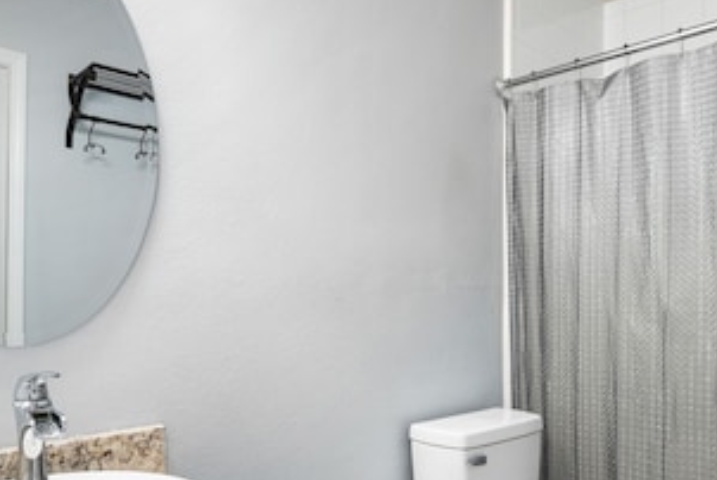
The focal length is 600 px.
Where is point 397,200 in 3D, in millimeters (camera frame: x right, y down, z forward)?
(107, -96, 1661)

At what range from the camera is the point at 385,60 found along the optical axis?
5.49ft

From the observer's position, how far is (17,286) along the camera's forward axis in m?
1.00

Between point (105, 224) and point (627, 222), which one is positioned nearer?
point (105, 224)

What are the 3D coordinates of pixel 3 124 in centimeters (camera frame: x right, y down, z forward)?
(-60, -19, 103)

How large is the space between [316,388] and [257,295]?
279mm

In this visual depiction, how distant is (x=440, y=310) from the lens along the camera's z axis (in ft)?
5.76

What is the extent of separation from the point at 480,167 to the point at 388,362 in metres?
0.73

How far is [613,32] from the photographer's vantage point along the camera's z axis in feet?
8.45

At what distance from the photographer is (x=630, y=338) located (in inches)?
66.6

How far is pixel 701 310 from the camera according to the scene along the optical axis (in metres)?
1.59

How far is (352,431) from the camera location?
1.47 meters

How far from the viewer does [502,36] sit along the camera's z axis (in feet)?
6.77

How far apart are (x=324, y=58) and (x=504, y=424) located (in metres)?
1.07

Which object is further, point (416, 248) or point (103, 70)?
point (416, 248)

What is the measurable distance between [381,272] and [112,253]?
2.34ft

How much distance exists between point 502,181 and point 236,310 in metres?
1.10

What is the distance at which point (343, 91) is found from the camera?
61.2 inches

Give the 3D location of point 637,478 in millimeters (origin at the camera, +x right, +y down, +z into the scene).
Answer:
(793, 684, 1633)

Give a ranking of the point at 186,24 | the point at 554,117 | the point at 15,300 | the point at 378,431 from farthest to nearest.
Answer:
the point at 554,117 > the point at 378,431 > the point at 186,24 > the point at 15,300

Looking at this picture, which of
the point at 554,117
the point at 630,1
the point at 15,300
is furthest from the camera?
the point at 630,1

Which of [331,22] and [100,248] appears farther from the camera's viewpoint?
[331,22]

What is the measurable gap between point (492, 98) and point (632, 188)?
1.76 ft
